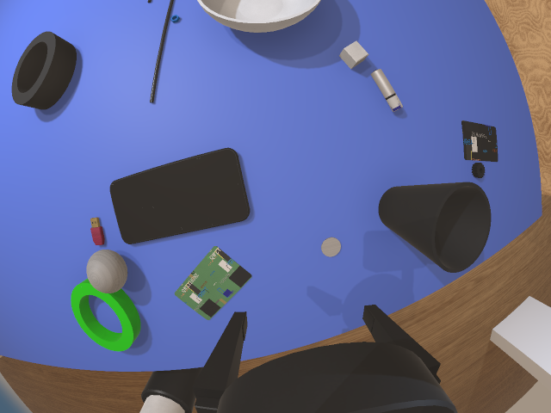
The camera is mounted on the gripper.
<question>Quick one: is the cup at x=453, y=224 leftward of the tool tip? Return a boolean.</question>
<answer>False</answer>
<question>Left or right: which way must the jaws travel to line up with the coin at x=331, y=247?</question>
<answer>right</answer>
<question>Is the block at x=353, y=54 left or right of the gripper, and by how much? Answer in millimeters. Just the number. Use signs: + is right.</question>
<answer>+62</answer>
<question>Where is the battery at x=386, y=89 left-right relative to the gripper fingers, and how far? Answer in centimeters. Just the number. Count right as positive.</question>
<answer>+10.2</answer>
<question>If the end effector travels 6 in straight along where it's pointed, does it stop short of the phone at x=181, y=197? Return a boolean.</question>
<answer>False</answer>
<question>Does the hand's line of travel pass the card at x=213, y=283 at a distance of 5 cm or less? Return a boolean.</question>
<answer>False</answer>
